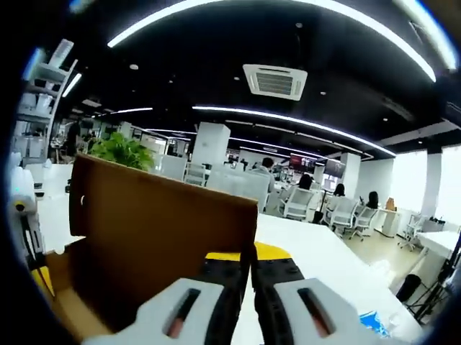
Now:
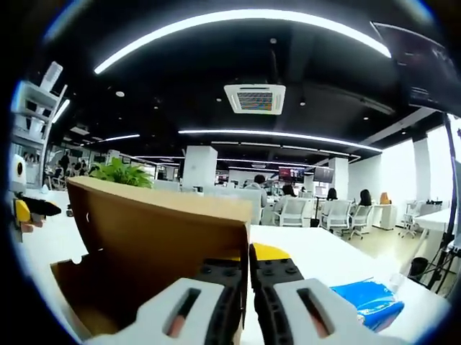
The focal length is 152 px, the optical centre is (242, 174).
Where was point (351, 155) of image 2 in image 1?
[364, 153]
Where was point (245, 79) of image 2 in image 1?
[266, 60]
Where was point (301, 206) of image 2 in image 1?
[308, 198]
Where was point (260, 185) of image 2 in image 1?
[269, 169]
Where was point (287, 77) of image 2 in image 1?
[309, 63]
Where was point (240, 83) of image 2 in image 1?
[260, 63]
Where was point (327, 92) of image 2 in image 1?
[349, 85]
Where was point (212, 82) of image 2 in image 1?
[231, 60]
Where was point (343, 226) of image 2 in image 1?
[346, 224]
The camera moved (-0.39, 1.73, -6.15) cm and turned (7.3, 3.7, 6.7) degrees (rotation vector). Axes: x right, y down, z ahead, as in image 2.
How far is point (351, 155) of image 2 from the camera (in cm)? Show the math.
Same point in image 1: (364, 153)
Lens distortion: too large to triangulate
Depth ≈ 446.8 cm
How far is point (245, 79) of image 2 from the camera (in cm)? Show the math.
Same point in image 1: (266, 60)
Lens distortion: too large to triangulate
Depth ≈ 213.5 cm
